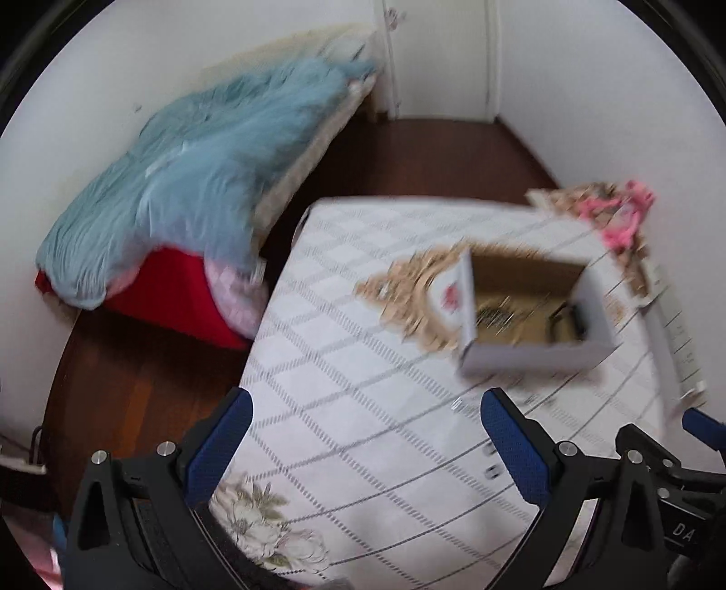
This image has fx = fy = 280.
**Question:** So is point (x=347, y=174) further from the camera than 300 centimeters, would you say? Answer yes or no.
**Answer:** No.

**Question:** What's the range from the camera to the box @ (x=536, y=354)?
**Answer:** Approximately 22.8 centimeters.

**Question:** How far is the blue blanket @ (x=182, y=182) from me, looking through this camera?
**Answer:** Approximately 37.6 centimeters.

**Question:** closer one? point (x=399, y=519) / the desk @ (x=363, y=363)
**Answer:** Point (x=399, y=519).

